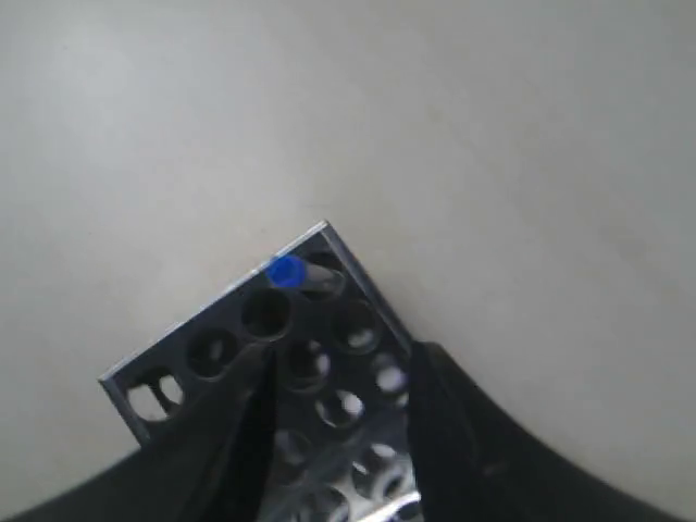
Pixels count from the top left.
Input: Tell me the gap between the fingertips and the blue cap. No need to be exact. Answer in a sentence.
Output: From the end effector fingertips to the blue cap it is 7 centimeters.
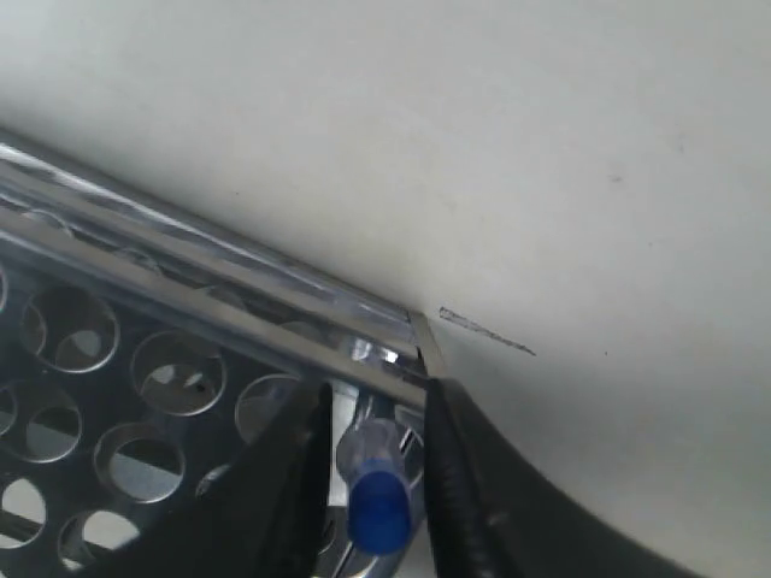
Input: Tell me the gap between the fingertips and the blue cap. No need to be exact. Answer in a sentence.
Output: From the end effector fingertips to the blue cap it is 3 centimeters.
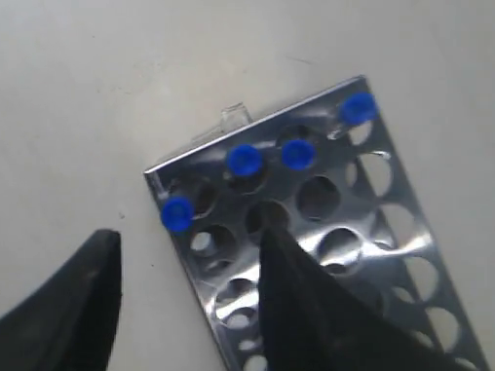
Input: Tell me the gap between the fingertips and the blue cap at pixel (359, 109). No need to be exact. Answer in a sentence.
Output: From the end effector fingertips to the blue cap at pixel (359, 109) it is 10 centimeters.
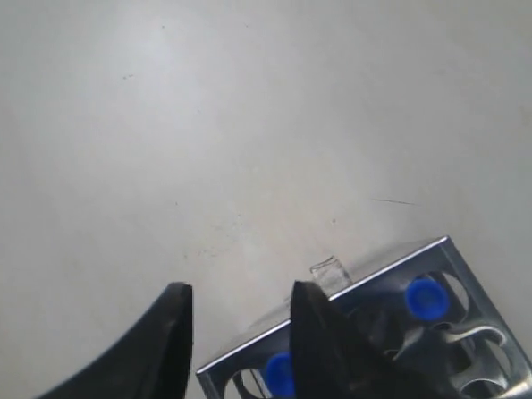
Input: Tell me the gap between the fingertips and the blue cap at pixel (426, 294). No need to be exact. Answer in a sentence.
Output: From the end effector fingertips to the blue cap at pixel (426, 294) it is 5 centimeters.
